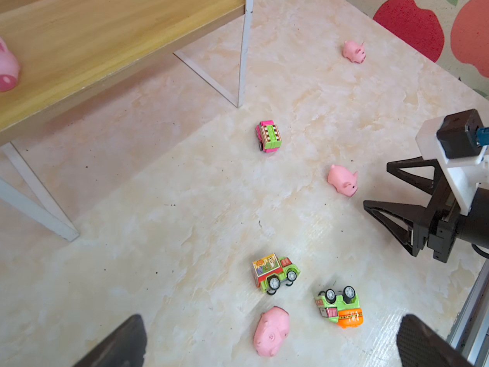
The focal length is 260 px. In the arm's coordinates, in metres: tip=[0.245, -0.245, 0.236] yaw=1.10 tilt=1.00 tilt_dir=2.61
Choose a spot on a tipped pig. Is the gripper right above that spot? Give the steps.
Tipped pig: pixel (271, 333)
Where the gripper would land: (250, 337)
Offset right in the image ≈ 0.020 m
Offset up in the image ≈ 0.002 m
Image right, in the arm's axes = (cos(yaw), sin(yaw)) = (cos(1.10), sin(1.10)) = (0.454, 0.891)
Image up, in the arm's axes = (-sin(yaw), cos(yaw)) = (-0.891, 0.454)
Move = offset right · image right + offset up · image up = 0.020 · (0.454, 0.891) + 0.002 · (-0.891, 0.454) = (0.007, 0.019) m
Target = tip + move = (0.245, -0.245) + (0.007, 0.019) = (0.252, -0.226) m
Distance to move = √(0.007² + 0.019²) = 0.02025 m
Lined up (within 0.02 m)? 0.02025 ≥ 0.02, so no
